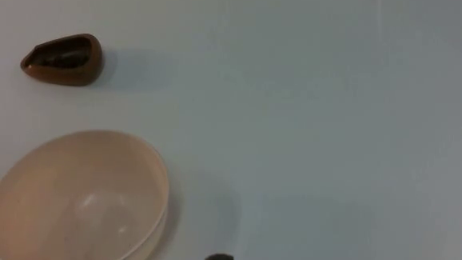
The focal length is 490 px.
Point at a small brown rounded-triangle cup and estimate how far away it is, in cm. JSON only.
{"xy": [68, 61], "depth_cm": 59.7}
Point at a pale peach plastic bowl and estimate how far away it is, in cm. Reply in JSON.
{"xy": [84, 201], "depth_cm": 46.4}
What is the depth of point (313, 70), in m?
0.586
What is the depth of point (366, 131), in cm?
51.8
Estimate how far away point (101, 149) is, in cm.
44.9
